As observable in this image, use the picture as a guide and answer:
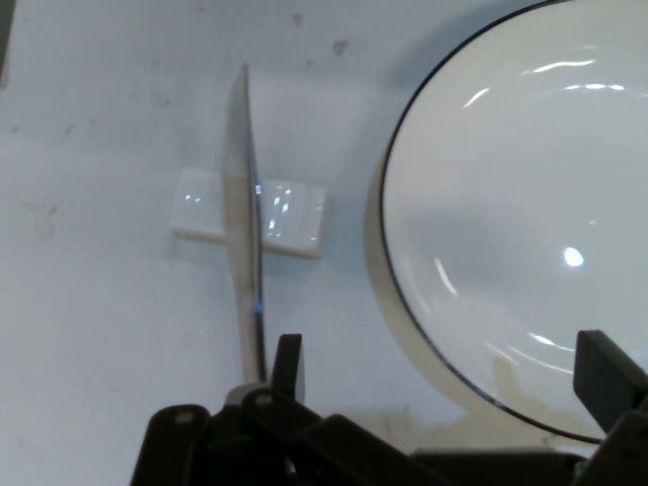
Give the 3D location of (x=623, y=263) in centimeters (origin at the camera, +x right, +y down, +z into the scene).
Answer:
(13.1, 0.9, 27.1)

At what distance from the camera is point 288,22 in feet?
1.054

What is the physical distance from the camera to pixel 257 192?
290mm

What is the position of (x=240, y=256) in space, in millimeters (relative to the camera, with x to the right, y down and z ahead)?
(-41, 7, 298)

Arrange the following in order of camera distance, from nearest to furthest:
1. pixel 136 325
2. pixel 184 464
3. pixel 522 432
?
pixel 184 464 → pixel 522 432 → pixel 136 325

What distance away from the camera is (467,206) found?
0.285m

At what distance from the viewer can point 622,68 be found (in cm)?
28.4

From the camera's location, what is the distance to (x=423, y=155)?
0.285m

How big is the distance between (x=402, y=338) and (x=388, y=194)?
0.066 meters

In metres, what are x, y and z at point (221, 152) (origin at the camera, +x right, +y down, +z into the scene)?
(-0.053, -0.046, 0.313)

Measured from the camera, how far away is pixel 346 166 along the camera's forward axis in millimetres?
301

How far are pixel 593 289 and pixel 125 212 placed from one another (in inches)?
8.94

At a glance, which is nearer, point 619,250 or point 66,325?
point 619,250

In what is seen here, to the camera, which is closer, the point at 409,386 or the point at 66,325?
the point at 409,386

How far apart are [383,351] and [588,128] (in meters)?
0.140

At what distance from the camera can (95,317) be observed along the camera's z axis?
12.02 inches

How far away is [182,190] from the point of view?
0.979 feet

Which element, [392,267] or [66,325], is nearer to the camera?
[392,267]

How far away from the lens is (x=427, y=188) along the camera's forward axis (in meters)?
0.285

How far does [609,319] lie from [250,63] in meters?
0.212

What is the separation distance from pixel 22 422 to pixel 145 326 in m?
0.075

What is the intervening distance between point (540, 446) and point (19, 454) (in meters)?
0.241

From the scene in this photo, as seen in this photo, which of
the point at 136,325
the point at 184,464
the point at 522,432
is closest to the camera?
the point at 184,464
